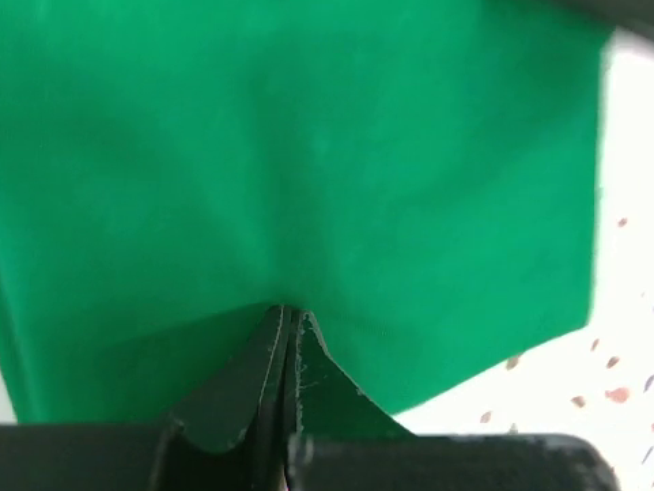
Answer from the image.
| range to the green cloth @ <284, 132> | 143 millimetres. |
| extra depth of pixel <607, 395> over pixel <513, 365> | 54 millimetres. |
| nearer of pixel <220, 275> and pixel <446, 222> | Pixel <220, 275>. |
